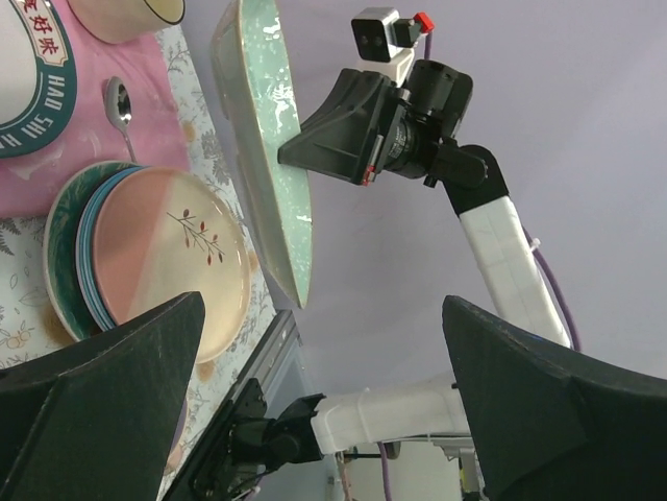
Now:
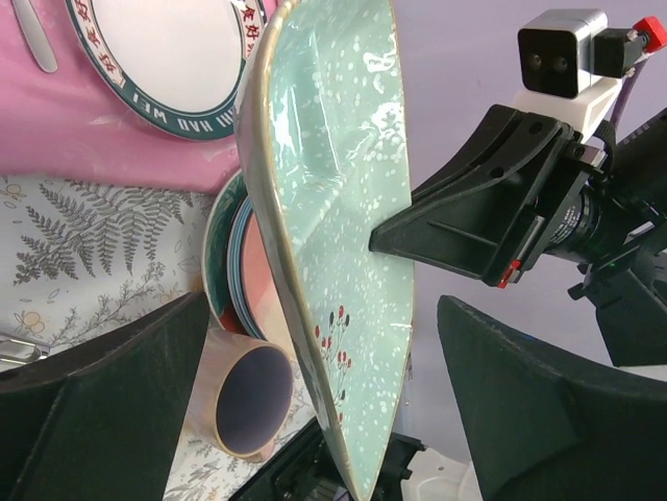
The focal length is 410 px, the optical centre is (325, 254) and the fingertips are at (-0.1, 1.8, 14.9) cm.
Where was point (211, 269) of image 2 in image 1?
[62, 296]
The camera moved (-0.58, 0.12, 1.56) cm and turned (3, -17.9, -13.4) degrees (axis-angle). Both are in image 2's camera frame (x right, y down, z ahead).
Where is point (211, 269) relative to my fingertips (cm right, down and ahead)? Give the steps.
Match in image 1: (62, 296)
Lens distortion: small
Corrected for the turn = (62, 296) rotated by (-3, 17.9, 13.4) degrees = (211, 270)
Shift in y = 270 − 269 = 1 px, too small to triangulate
Depth ≈ 37.9 cm
Right of the camera = (x − centre x) × depth ÷ focal length = (211 − 325) × 37.9 ÷ 410 = -10.5 cm
Down from the camera = (y − centre y) × depth ÷ focal length = (269 − 254) × 37.9 ÷ 410 = 1.4 cm
From the fingertips = (right, down, depth) − fingertips = (-10.5, 1.4, 37.9) − (-0.1, 1.8, 14.9) = (-10.4, -0.4, 23.0) cm
Is that point where the fingertips would close? no
